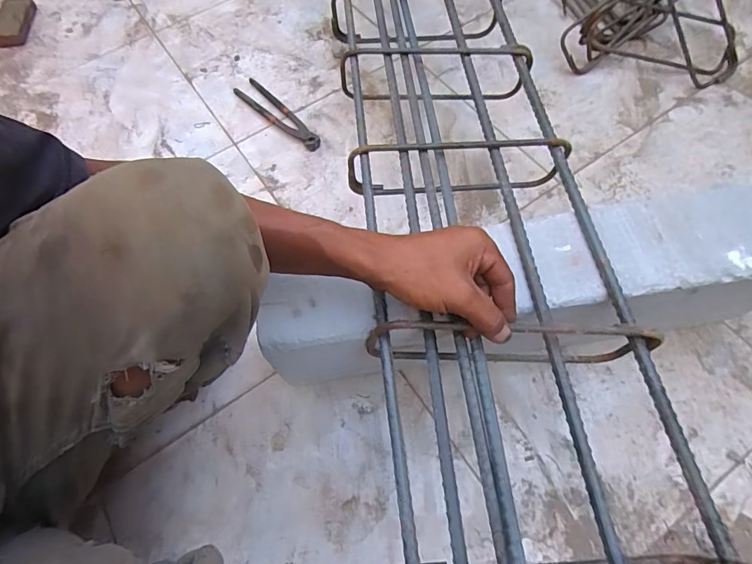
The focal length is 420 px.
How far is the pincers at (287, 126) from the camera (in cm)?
78.3
